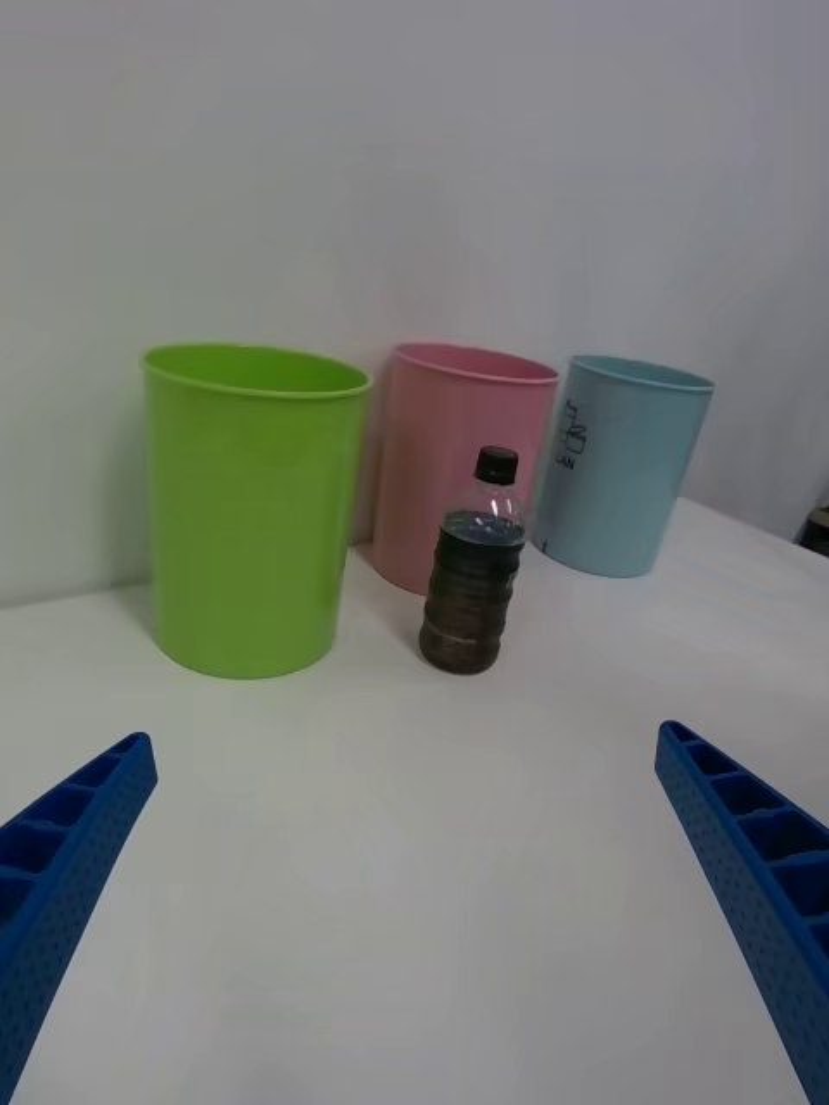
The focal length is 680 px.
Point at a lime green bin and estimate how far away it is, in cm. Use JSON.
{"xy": [251, 508], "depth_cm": 43.2}
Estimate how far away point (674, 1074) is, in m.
0.29
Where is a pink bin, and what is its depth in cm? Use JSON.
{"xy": [449, 461], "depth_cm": 57.3}
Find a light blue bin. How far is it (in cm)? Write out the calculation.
Position in the image: (619, 461)
Opposite edges: (550, 448), (682, 485)
Span in pixels = sqrt((682 - 550)^2 + (485 - 448)^2) = 137 px
Actual span ≈ 14.4 cm
Depth = focal length * actual span / span in pixels = 680 * 14.4 / 137 = 71.5 cm
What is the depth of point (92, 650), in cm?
49.4
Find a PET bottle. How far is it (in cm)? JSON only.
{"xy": [472, 568], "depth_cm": 48.3}
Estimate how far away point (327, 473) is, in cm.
44.4
